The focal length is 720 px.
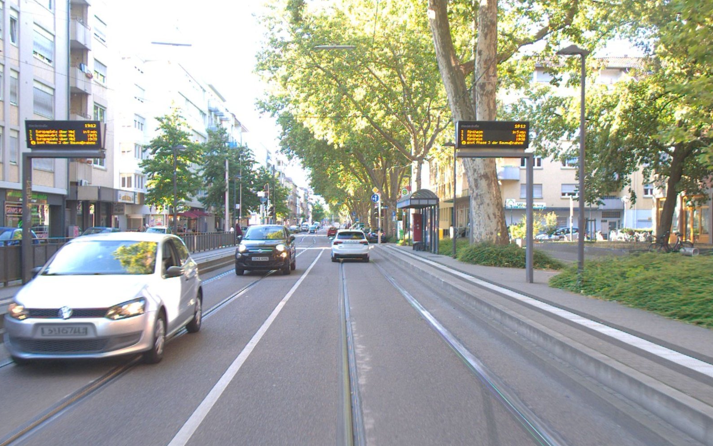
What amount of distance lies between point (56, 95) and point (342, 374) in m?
38.1

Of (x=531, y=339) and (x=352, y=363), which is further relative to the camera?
(x=531, y=339)

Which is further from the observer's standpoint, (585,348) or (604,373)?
(585,348)

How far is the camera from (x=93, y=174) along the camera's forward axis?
46.7 m

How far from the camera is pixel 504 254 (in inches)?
955

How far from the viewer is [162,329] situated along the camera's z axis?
329 inches

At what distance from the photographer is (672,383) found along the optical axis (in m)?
5.53

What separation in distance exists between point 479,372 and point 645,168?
113 ft

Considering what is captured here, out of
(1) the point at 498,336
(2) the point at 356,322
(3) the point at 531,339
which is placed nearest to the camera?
(3) the point at 531,339

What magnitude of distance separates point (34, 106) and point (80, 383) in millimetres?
34471

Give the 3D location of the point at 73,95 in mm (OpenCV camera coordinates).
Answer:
(-17955, -7718, 45829)

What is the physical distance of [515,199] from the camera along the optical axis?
71104 mm

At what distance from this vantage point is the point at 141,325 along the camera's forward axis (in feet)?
26.7

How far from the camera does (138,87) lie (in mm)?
68766

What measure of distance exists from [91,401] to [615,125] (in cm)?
2772

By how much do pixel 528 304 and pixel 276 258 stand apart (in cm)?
1327

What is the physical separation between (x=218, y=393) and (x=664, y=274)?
7765mm

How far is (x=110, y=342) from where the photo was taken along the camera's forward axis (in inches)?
314

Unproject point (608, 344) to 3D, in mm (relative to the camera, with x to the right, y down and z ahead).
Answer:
(2564, 1177, 7331)

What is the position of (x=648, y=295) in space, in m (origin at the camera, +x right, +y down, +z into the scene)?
(4.61, 1.09, 11.39)

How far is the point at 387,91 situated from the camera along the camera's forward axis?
150 feet

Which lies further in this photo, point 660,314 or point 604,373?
point 660,314

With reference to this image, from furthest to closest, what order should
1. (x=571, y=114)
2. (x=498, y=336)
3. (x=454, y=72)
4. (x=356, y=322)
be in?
(x=571, y=114)
(x=454, y=72)
(x=356, y=322)
(x=498, y=336)
